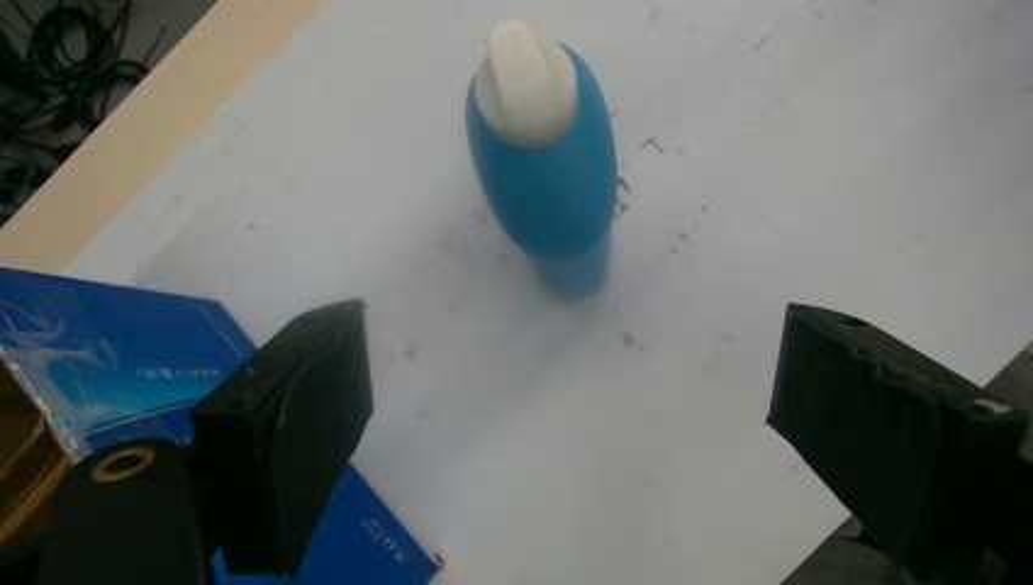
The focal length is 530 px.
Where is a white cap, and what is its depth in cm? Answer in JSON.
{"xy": [525, 79], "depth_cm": 16.1}
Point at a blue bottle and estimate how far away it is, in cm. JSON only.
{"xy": [539, 135], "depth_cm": 16.9}
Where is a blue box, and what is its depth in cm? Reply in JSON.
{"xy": [115, 352], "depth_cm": 25.8}
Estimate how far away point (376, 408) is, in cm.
35.7
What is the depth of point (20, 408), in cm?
30.8
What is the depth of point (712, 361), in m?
0.33
